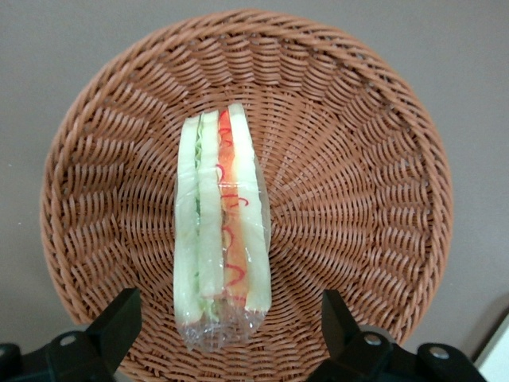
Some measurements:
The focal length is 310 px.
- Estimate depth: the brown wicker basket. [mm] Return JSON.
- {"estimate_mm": 257}
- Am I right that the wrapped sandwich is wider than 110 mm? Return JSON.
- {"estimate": false}
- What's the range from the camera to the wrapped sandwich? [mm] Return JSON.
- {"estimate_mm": 150}
